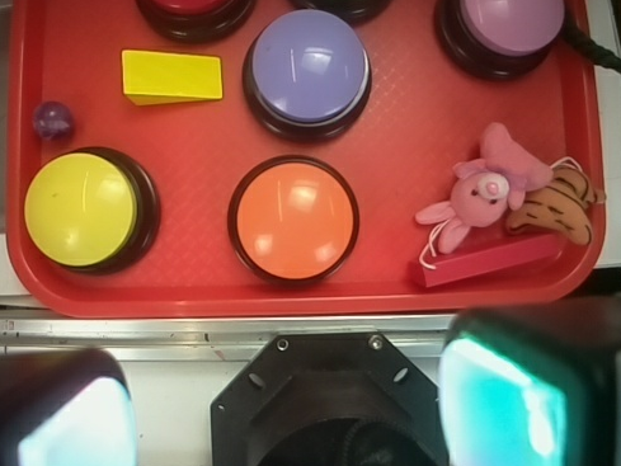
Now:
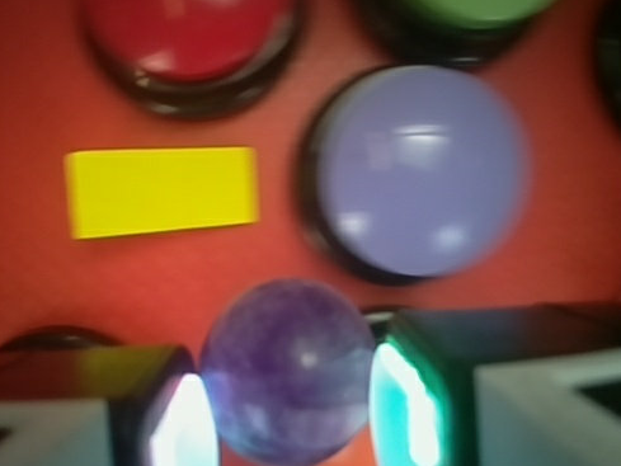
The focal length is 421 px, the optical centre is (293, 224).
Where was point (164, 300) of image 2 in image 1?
[165, 142]
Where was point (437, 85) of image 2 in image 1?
[315, 18]
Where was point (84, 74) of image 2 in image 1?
[135, 18]
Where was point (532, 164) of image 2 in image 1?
[392, 79]
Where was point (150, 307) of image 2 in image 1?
[156, 145]
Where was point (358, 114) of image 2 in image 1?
[271, 31]
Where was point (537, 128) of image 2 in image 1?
[395, 58]
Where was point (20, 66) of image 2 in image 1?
[102, 13]
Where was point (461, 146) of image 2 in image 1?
[326, 49]
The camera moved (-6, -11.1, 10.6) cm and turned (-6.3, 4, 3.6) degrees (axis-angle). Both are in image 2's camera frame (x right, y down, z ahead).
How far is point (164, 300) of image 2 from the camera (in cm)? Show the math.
In image 1: (165, 142)
Lens distortion: small
Corrected for the turn = (165, 142) rotated by (6.3, -4, -3.6) degrees = (121, 100)
Disparity in y = 100 - 300 = -200 px
Pixels from centre = 100 - 224 = -124 px
Depth = (focal length · move down - pixels from centre · move ahead) / disparity = (421 · (-11.1) - (-124) · 10.6) / (-200) = (-4673.1 - (-1314.4)) / (-200) = -3358.7 / (-200) = 16.8 cm
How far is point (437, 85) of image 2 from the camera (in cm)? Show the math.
In image 1: (315, 18)
Lens distortion: small
Corrected for the turn = (315, 18) rotated by (6.3, -4, -3.6) degrees = (271, -43)
Disparity in x = 271 - 437 = -166 px
Pixels from centre = 271 - 293 = -22 px
Depth = (focal length · move right - pixels from centre · move ahead) / disparity = (421 · (-6) - (-22) · 10.6) / (-166) = (-2526 - (-233.2)) / (-166) = -2292.8 / (-166) = 13.8 cm
